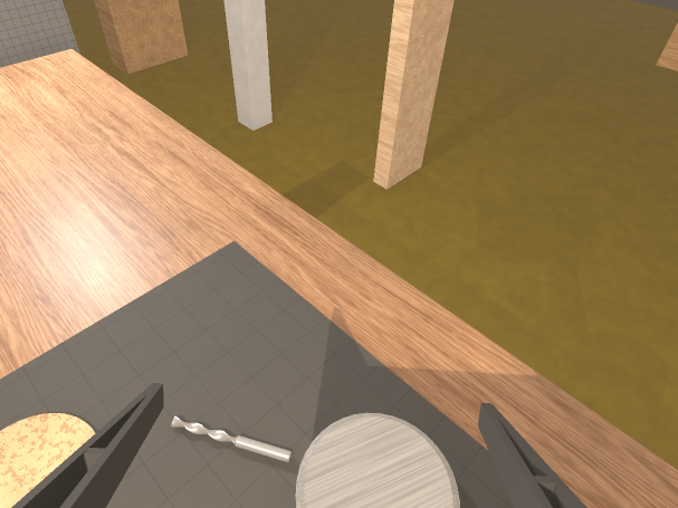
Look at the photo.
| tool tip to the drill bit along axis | 0.167 m |
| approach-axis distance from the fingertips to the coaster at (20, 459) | 0.153 m |
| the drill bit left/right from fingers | left 0.063 m |
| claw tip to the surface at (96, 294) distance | 0.363 m |
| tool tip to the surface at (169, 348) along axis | 0.236 m |
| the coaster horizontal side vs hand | left |
